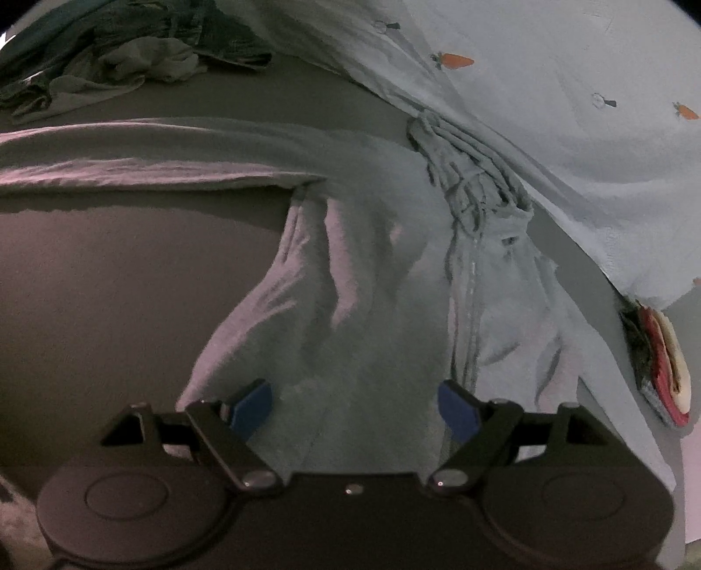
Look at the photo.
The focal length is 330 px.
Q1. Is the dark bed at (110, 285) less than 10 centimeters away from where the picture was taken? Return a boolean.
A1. false

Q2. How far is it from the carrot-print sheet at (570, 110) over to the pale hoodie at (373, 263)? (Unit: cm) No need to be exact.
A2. Estimated: 47 centimeters.

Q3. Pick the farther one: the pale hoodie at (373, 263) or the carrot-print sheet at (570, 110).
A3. The carrot-print sheet, it's more distant.

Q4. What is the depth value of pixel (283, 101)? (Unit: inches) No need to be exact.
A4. 15 inches.

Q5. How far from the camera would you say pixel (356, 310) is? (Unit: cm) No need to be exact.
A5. I'd estimate 24 centimeters.

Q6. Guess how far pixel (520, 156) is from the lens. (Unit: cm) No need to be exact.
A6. Roughly 51 centimeters from the viewpoint.

